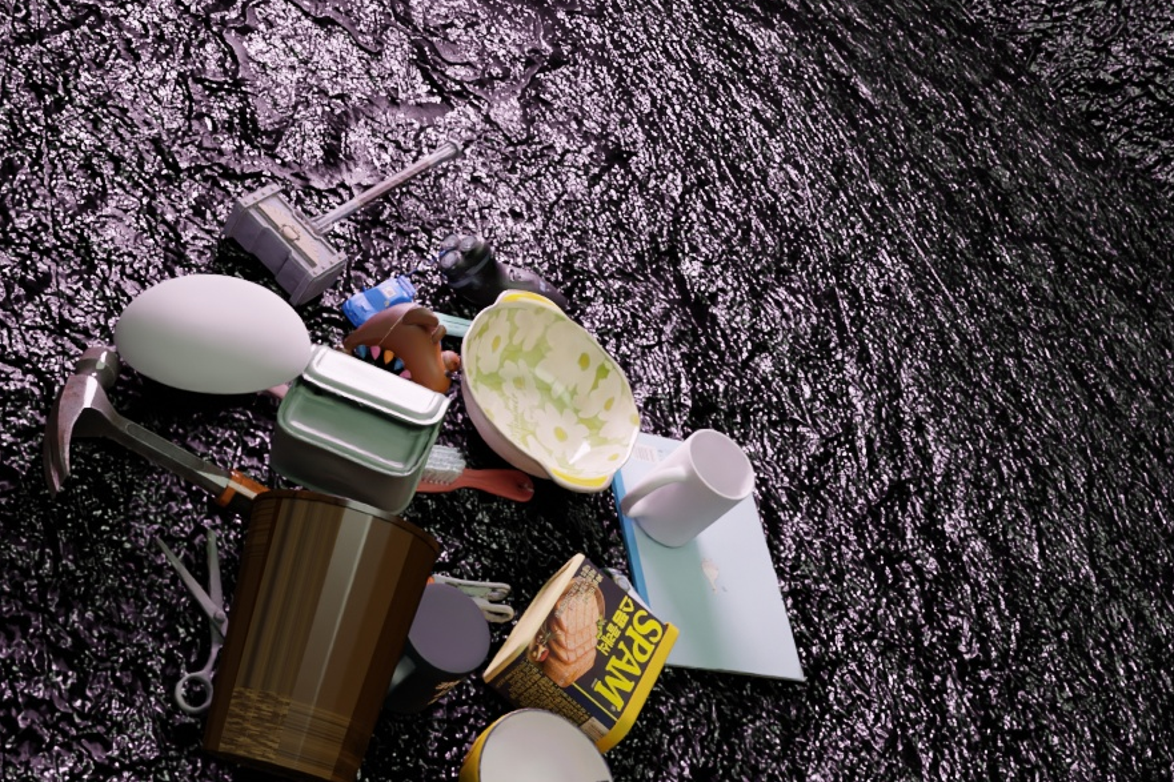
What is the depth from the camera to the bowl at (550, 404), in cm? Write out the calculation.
Edge pixels: (469, 324), (627, 460)
Actual size across the line of sight ≈ 19.1 cm
Size in pixels = √((627 − 469)² + (460 − 324)²) = 208 px
Focal length ≈ 1220 px
Distance from the camera = focal length × actual size ÷ size in pixels = 1220 × 19.1 ÷ 208 = 112.0 cm
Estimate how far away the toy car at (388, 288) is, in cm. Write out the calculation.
Edge pixels: (341, 309), (434, 265)
Actual size across the line of sight ≈ 9.3 cm
Size in pixels = √((434 − 341)² + (309 − 265)²) = 103 px
Distance from the camera = focal length × actual size ÷ size in pixels = 1220 × 9.3 ÷ 103 = 110.2 cm
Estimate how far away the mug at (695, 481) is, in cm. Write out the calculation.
Edge pixels: (644, 533), (739, 446)
Actual size across the line of sight ≈ 11.7 cm
Size in pixels = √((739 − 644)² + (533 − 446)²) = 129 px
Distance from the camera = focal length × actual size ÷ size in pixels = 1220 × 11.7 ÷ 129 = 110.7 cm
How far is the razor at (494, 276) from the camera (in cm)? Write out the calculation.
Edge pixels: (451, 235), (566, 309)
Actual size across the line of sight ≈ 13.3 cm
Size in pixels = √((566 − 451)² + (309 − 235)²) = 137 px
Distance from the camera = focal length × actual size ÷ size in pixels = 1220 × 13.3 ÷ 137 = 118.4 cm
